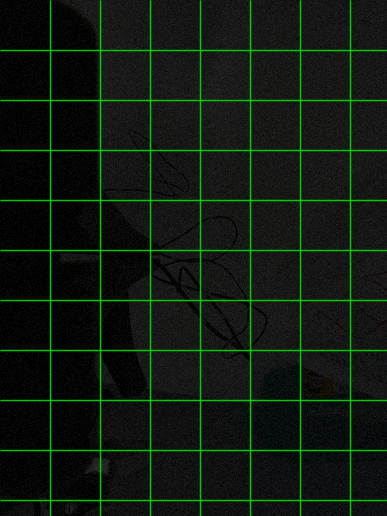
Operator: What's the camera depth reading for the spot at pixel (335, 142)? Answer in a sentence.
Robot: The distance from the camera to the spot at pixel (335, 142) is 30.4 centimeters.
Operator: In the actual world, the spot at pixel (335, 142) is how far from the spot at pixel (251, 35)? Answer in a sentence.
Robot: The spot at pixel (335, 142) and the spot at pixel (251, 35) sit about 12.5 centimeters from each other.
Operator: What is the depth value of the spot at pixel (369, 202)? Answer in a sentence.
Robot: The spot at pixel (369, 202) is at a depth of 34.2 centimeters.
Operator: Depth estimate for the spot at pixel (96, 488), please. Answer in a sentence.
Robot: The camera is separated from the spot at pixel (96, 488) by 15.7 centimeters.
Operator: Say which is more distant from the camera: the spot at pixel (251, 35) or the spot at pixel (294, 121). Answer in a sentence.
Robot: Comparing the spot at pixel (294, 121) and the spot at pixel (251, 35), the more distant object is the spot at pixel (294, 121).
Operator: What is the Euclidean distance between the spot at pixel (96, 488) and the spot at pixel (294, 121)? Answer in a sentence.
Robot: From the spot at pixel (96, 488) to the spot at pixel (294, 121) it is 31.5 centimeters.
